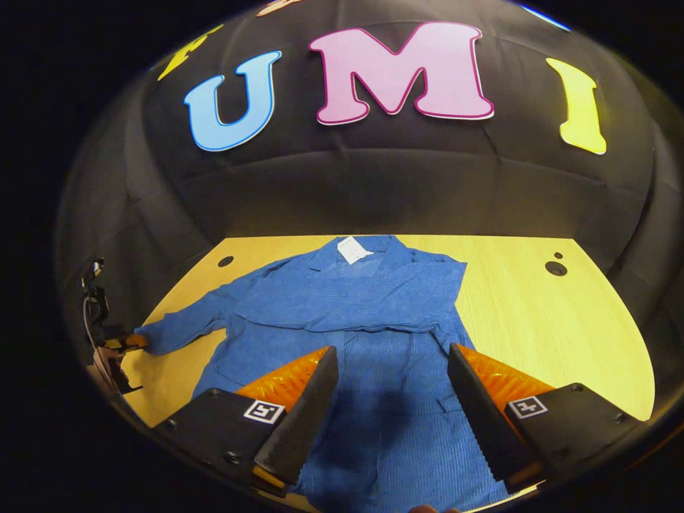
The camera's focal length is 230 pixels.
Q: Estimate the extra distance from the camera to the white tag at (353, 249) compared with the blue garment at (369, 320).
A: 0.205 m
Q: Quick check: how far is the white tag at (353, 249) from the blue garment at (369, 320)?
A: 0.244 m
Q: Say which is more distant from the camera: point (407, 206) or point (477, 361).
A: point (407, 206)
Q: How far is point (282, 395) from me, looking through this camera?
A: 0.088 m
Q: Looking at this photo, what's the depth of point (201, 278)?
A: 0.601 m
